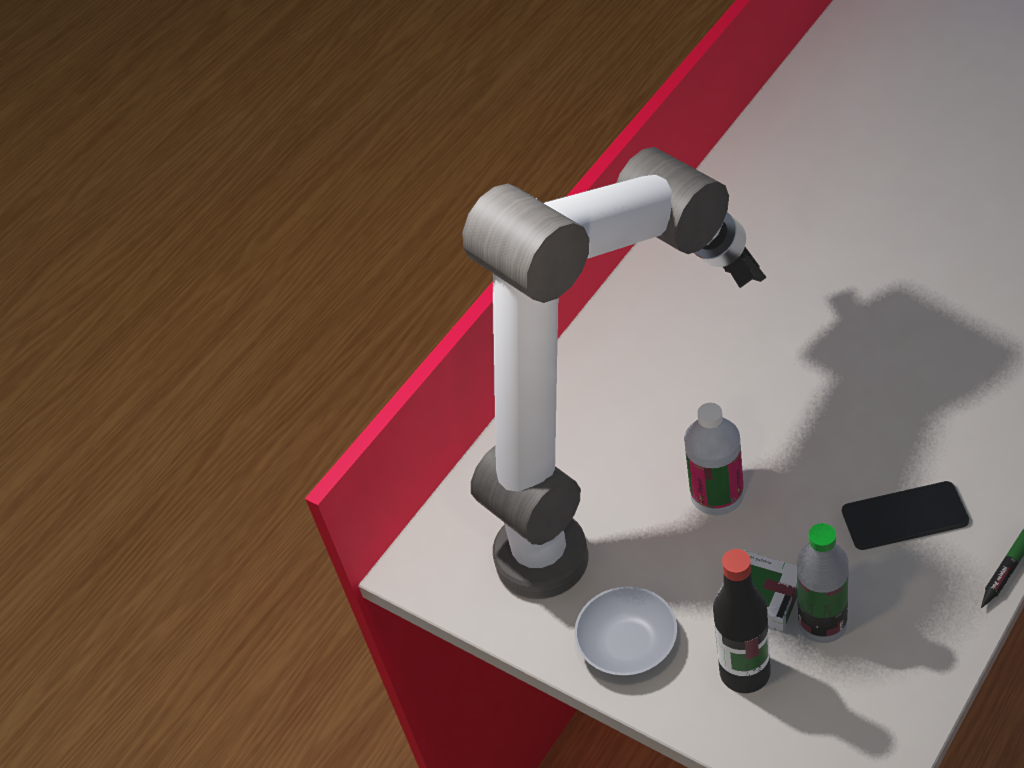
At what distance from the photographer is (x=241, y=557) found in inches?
123.74

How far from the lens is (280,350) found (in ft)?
11.506

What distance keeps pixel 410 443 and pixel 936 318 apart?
75.1 centimetres

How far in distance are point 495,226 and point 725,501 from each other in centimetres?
56.0

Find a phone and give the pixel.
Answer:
(905, 515)

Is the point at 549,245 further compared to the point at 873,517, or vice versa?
the point at 873,517

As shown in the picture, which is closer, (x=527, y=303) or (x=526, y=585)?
(x=527, y=303)

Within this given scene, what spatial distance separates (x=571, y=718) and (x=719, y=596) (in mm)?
1138

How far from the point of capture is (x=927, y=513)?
1935 millimetres

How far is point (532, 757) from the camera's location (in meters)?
2.705

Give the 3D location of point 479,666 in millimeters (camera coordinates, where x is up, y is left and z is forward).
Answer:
(-434, 50, 2396)

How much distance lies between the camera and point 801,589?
1.789m

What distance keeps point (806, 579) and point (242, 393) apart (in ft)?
6.320

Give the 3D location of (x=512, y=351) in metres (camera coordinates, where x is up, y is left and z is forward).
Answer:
(0.035, -0.001, 1.691)

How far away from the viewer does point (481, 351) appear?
2061mm

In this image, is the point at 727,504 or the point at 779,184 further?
the point at 779,184

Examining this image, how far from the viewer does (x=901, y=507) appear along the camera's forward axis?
194.6cm

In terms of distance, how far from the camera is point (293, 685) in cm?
292.8
